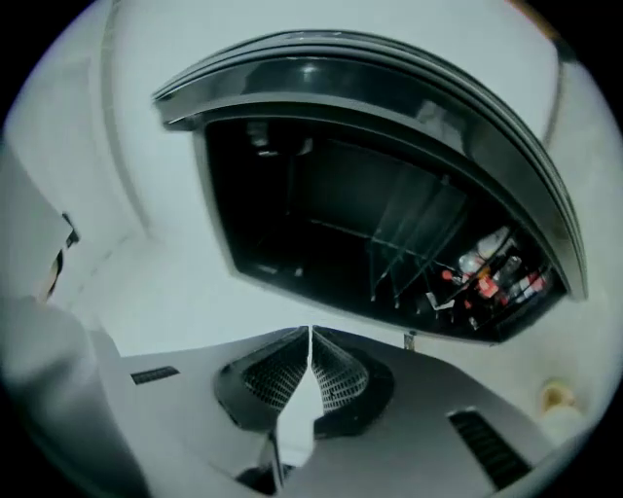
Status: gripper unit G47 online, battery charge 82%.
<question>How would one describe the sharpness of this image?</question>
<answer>Somewhat soft and blurry.</answer>
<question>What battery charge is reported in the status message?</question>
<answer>The reported battery charge is 82%.</answer>
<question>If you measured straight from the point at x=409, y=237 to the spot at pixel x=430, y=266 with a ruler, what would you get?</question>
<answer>approx 0.131 m</answer>
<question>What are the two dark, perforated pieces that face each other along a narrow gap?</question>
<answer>They are the fingertips of the gripper.</answer>
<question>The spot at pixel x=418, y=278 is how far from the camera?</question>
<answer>Maybe 0.397 m.</answer>
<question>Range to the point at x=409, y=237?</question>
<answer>Close to 0.454 m.</answer>
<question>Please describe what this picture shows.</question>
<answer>A fisheye view from a gripper shows its two grey jaws with black perforated tips facing a dark, glossy, box-like object with a curved edge, set among pale surfaces.</answer>
